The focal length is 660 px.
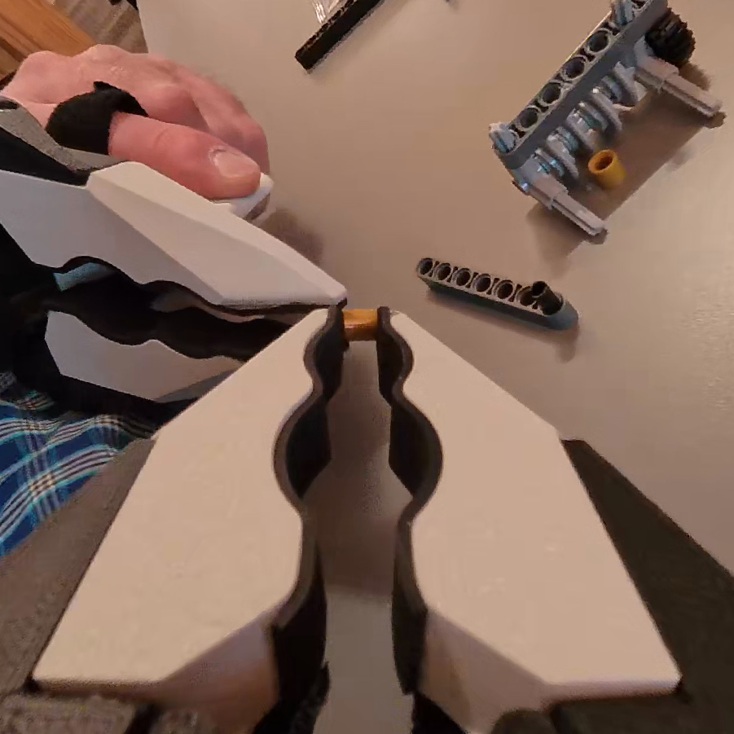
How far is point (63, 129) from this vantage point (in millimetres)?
175

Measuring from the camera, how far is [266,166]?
0.240m

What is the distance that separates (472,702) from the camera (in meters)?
0.070

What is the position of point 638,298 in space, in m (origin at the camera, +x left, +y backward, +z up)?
(-0.067, -0.164, 0.017)

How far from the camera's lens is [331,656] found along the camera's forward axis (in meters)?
0.177

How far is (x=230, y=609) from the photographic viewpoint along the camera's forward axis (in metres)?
0.070

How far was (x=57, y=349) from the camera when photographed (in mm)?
194

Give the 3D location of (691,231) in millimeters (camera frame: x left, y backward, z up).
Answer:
(-79, -163, 33)

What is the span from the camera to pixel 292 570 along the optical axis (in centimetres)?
7.4

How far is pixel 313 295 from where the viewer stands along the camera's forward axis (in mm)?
144

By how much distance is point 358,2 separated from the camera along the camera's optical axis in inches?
12.04
